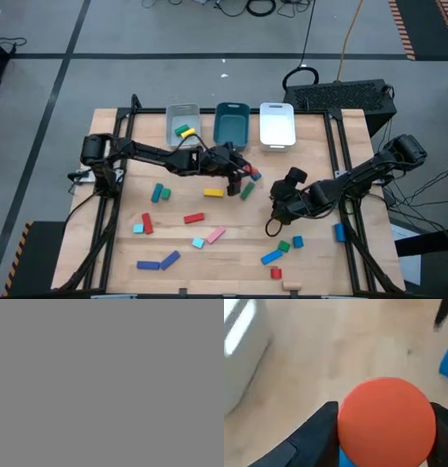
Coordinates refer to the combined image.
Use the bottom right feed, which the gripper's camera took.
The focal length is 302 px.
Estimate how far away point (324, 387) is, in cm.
28.4
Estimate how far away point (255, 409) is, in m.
0.273
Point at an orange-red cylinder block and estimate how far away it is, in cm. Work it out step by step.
Position in the image: (388, 426)
Endpoints: (337, 427), (435, 427)
Apparent size = 435 - 337 = 98 px
Physical size ≈ 2.9 cm
Depth = focal length × physical size / apparent size = 302 × 2.9 / 98 = 8.9 cm
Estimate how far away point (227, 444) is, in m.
0.253
